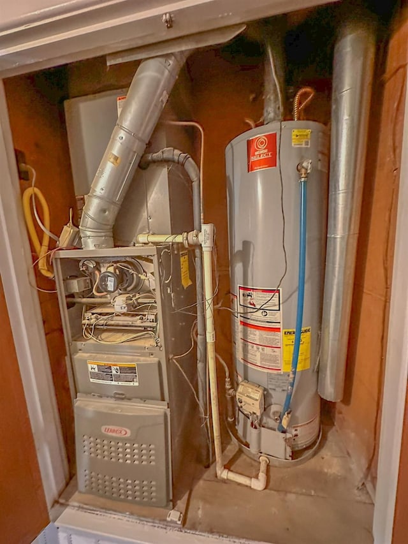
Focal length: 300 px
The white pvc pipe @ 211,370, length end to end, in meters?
Roughly 1.12 m.
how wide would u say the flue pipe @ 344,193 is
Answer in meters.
0.12 m, roughly.
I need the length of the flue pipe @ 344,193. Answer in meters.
About 1.56 m.
